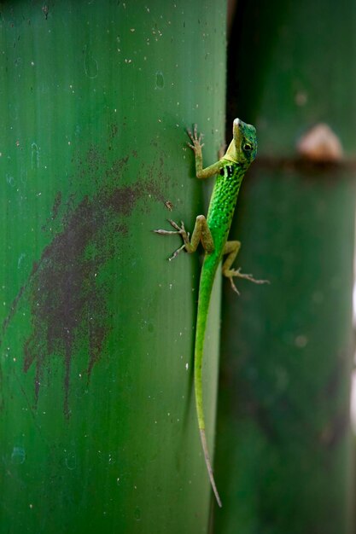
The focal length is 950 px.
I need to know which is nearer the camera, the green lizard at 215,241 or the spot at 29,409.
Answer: Closer: the spot at 29,409
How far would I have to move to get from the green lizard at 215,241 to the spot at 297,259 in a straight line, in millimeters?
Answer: I'd say 36 millimeters.
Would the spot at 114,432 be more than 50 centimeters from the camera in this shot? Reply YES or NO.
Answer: NO.
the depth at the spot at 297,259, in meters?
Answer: That's 0.392 meters.
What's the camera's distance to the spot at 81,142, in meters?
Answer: It's 0.270 meters away.
